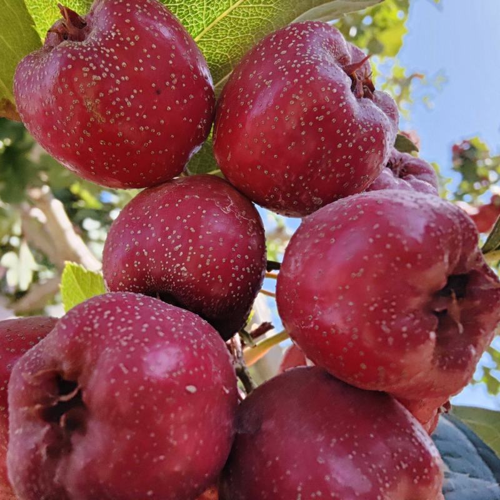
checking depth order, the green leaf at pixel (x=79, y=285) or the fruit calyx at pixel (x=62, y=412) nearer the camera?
Closer: the fruit calyx

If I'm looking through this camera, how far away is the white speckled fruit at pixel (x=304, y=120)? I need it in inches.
About 3.8 in.

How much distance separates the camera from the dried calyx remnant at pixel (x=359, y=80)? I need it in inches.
4.0 in or so.

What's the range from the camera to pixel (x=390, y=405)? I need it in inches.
3.8 in, roughly.

